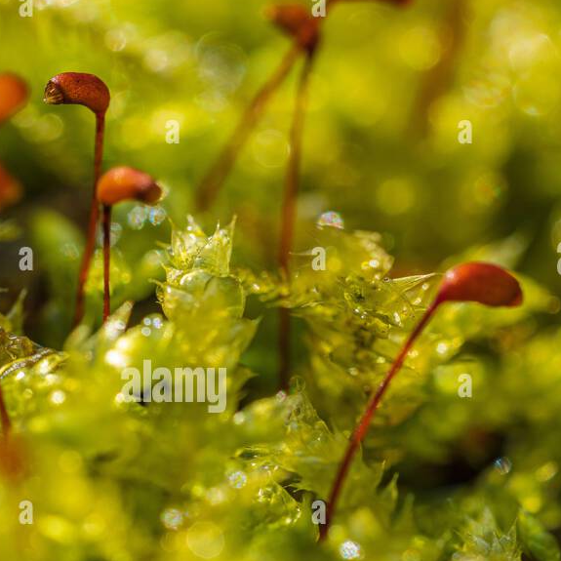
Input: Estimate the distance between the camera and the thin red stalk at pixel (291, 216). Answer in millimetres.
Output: about 47 millimetres
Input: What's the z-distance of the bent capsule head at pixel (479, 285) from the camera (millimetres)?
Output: about 37 millimetres
